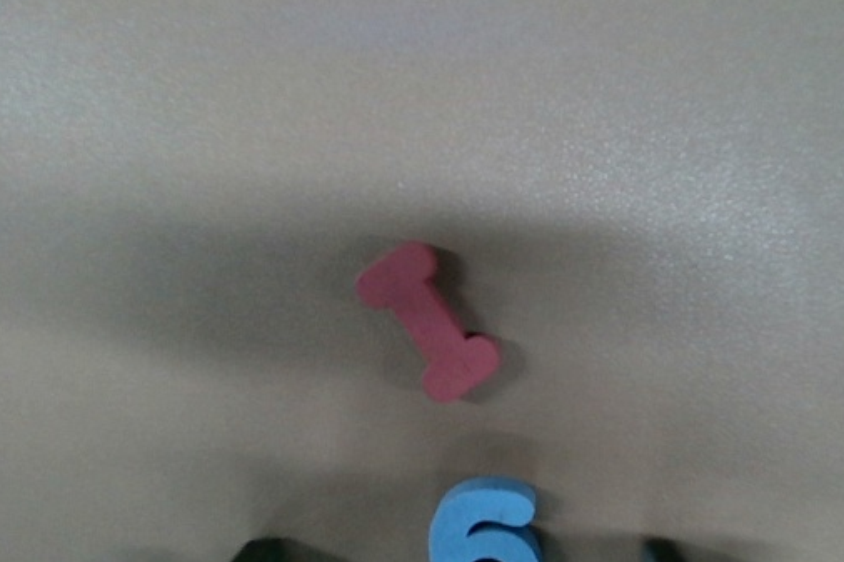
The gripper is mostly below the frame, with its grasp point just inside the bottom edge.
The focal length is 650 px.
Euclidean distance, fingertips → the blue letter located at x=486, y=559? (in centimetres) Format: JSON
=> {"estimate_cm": 2.3}
